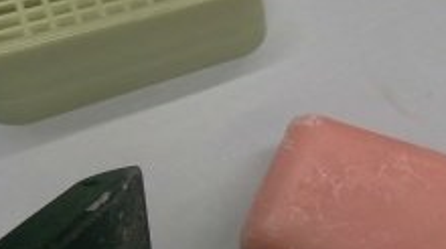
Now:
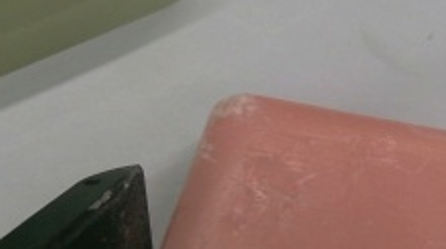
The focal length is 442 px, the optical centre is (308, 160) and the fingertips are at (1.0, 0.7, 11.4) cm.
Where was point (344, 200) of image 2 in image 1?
[369, 183]
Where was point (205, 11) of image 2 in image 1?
[270, 61]
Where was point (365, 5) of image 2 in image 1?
[385, 68]
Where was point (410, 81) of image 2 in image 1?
[414, 122]
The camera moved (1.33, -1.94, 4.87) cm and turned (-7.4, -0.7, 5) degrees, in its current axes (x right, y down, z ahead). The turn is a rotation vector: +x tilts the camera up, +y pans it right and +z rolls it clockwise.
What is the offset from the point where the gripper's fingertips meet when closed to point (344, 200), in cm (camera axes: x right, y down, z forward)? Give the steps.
In image 1: (369, 183)
Lens distortion: small
With the camera's turn undone = (369, 183) rotated by (7.4, 0.7, -5) degrees = (374, 120)
Shift in y = 120 - 200 = -80 px
Pixels from centre = 120 - 160 = -40 px
Depth = (focal length · move down - pixels from centre · move ahead) / shift = (442 · (-1.94) - (-40) · 4.87) / (-80) = (-857.48 - (-194.8)) / (-80) = -662.68 / (-80) = 8.3 cm
Right of the camera = (x - centre x) · depth / focal length = (344 - 308) · 8.3 / 442 = 0.7 cm
Down from the camera = (y - centre y) · depth / focal length = (200 - 160) · 8.3 / 442 = 0.8 cm
Offset = (right, down, depth) - fingertips = (0.7, 0.8, 8.3) - (1.0, 0.7, 11.4) = (-0.3, 0.1, -3.1) cm
Would closing now pinch that exact spot? maybe
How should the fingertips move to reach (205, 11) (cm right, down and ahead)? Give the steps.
In image 1: (270, 61)
Lens distortion: small
With the camera's turn undone = (270, 61) rotated by (7.4, 0.7, -5) degrees = (263, 3)
Shift in x = 263 - 205 = 58 px
Pixels from centre = 263 - 308 = -45 px
Depth = (focal length · move right - pixels from centre · move ahead) / shift = (442 · 1.33 - (-45) · 4.87) / 58 = (587.86 - (-219.15)) / 58 = 807.01 / 58 = 13.9 cm
Right of the camera = (x - centre x) · depth / focal length = (205 - 308) · 13.9 / 442 = -3.2 cm
Down from the camera = (y - centre y) · depth / focal length = (11 - 160) · 13.9 / 442 = -4.7 cm
Offset = (right, down, depth) - fingertips = (-3.2, -4.7, 13.9) - (1.0, 0.7, 11.4) = (-4.2, -5.4, 2.5) cm
Would closing now pinch that exact spot? no
